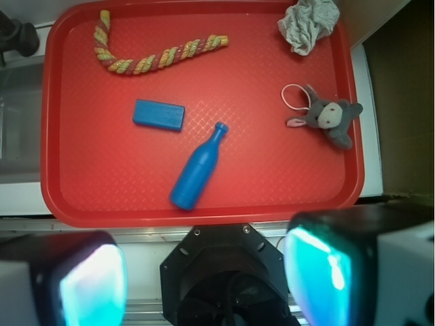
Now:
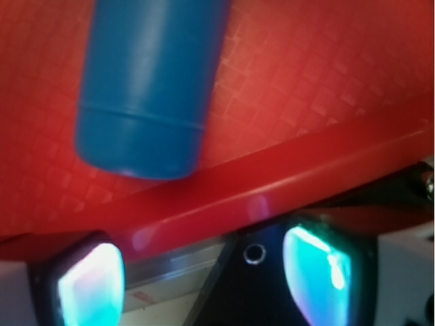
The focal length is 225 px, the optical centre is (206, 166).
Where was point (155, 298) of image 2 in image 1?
[166, 240]
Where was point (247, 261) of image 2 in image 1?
[194, 234]
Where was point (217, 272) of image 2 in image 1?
[186, 235]
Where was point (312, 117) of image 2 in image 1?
[224, 203]
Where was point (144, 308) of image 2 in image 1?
[161, 243]
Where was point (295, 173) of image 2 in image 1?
[212, 215]
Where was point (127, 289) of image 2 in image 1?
[159, 235]
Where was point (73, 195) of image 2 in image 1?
[153, 204]
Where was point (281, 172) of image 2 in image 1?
[209, 214]
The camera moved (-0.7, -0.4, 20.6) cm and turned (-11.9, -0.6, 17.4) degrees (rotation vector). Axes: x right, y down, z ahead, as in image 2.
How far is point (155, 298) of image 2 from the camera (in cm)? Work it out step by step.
Match in image 1: (166, 240)
Lens distortion: too large to triangulate
Depth ≈ 7.7 cm
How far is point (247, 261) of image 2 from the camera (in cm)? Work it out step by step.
Match in image 1: (194, 234)
Lens distortion: small
With the camera's turn undone = (194, 234) rotated by (11.9, 0.6, -17.4) degrees = (210, 186)
Shift in y = 186 − 261 = -75 px
Pixels from centre = 186 − 166 = 20 px
Depth = (focal length × move down − pixels from centre × move ahead) / shift = (225 × (-0.4) − 20 × 20.6) / (-75) = (-90 − 412) / (-75) = -502 / (-75) = 6.7 cm
